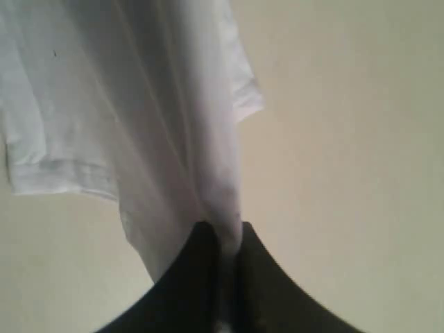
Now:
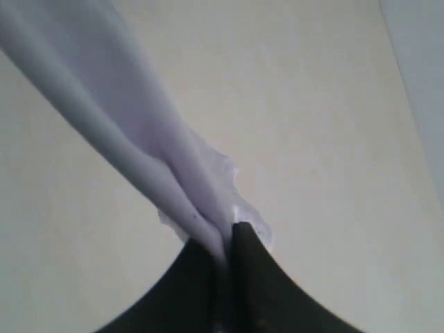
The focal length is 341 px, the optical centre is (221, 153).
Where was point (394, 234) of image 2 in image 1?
[407, 204]
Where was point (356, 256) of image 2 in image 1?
[351, 229]
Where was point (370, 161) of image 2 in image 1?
[400, 104]
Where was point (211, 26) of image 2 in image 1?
out of view
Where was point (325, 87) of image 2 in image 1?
out of view
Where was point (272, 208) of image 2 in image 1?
[245, 159]
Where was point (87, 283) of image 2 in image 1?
out of view
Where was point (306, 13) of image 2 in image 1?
out of view
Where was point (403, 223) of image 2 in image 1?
[422, 191]
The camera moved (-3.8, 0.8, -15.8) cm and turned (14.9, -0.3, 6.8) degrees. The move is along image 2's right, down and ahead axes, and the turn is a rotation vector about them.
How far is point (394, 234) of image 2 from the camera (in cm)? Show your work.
In image 1: (407, 204)
Lens distortion: small
Corrected for the turn = (407, 204) rotated by (-14.9, 0.3, -6.8) degrees = (433, 276)
Shift in y = 276 - 234 = 42 px
Pixels from centre = 276 - 153 = 123 px
Depth = (focal length × move down - pixels from centre × move ahead) / shift = (341 × 0.8 - 123 × (-15.8)) / 42 = (272.8 - (-1943.4)) / 42 = 2216.2 / 42 = 52.8 cm
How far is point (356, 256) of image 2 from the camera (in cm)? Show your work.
In image 1: (351, 229)
Lens distortion: small
Corrected for the turn = (351, 229) rotated by (-14.9, 0.3, -6.8) degrees = (380, 312)
Shift in y = 312 - 256 = 56 px
Pixels from centre = 312 - 153 = 159 px
Depth = (focal length × move down - pixels from centre × move ahead) / shift = (341 × 0.8 - 159 × (-15.8)) / 56 = (272.8 - (-2512.2)) / 56 = 2785 / 56 = 49.7 cm
